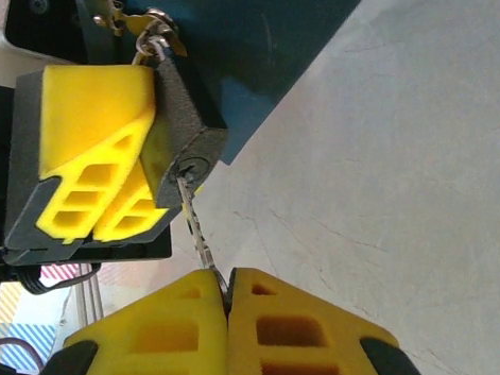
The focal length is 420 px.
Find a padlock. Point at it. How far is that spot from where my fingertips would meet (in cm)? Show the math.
Where the fingertips would meet: at (226, 294), depth ≈ 9.3 cm
Padlock: at (186, 140), depth ≈ 9.8 cm
Ahead = object depth - fingertip depth = 9.8 - 9.3 = 0.5 cm
Right of the fingertips ≈ -0.9 cm
Down from the fingertips ≈ -3.4 cm
Straight-line distance = √(ahead² + right² + down²) = √(0.5² + (-0.9)² + (-3.4)²) = 3.6 cm
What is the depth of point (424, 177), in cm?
15.9
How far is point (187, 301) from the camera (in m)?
0.07
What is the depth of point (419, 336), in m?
0.14
